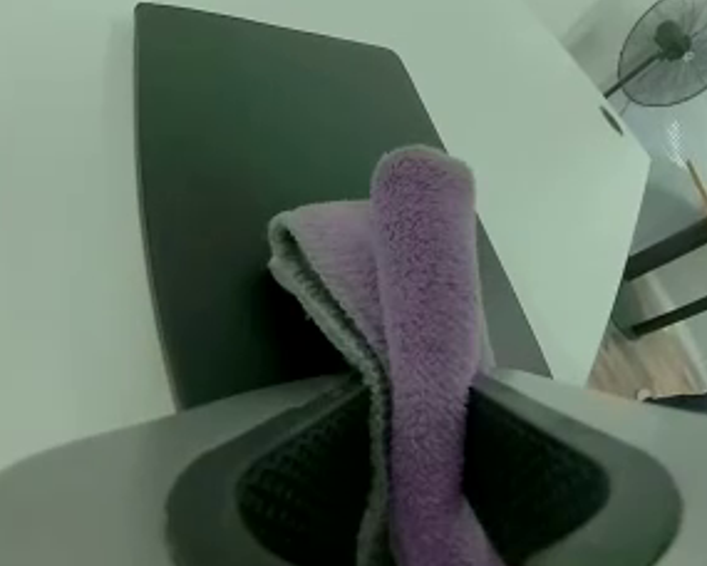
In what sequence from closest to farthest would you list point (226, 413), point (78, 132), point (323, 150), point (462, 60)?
point (226, 413), point (78, 132), point (323, 150), point (462, 60)

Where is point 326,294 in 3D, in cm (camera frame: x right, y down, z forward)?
(-0.8, 0.3, 11.3)

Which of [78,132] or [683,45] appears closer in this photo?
[78,132]

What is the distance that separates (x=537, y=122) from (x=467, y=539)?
344 millimetres

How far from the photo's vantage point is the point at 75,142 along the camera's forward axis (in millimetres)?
111

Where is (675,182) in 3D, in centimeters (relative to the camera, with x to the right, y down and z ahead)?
(206.6, -55.3, 181.5)

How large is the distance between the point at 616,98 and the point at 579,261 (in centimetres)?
230.2

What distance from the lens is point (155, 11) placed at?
0.129 m

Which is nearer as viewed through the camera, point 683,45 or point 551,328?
point 551,328

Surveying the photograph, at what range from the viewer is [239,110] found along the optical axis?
13.4 centimetres

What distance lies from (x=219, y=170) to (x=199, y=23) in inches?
3.13

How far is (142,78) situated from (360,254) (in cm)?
10.4

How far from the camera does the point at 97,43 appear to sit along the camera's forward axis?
124mm

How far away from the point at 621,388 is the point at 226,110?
2.266 metres

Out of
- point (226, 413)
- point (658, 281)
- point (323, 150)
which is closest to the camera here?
point (226, 413)

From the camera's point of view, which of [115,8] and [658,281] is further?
[658,281]

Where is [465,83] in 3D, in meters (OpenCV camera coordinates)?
(0.090, -0.162, 0.266)

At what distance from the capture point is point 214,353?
10.6 centimetres

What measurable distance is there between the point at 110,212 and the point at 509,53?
0.444m

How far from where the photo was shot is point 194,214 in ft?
0.377

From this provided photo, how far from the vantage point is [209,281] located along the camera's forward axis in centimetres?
11.1

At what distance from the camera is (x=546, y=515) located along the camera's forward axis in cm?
7.2

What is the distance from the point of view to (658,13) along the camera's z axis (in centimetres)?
118.1
